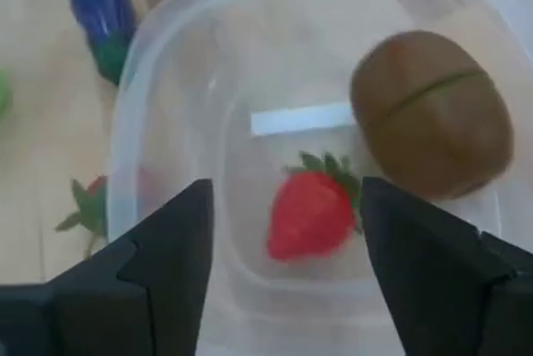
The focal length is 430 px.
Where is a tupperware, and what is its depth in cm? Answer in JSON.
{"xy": [253, 43], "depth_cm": 24.2}
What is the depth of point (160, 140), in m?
0.22
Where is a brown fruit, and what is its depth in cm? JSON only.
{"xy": [433, 118], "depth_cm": 14.5}
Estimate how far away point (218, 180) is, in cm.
20.6
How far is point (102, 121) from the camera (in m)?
0.24
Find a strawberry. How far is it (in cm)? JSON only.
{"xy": [318, 196], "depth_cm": 15.4}
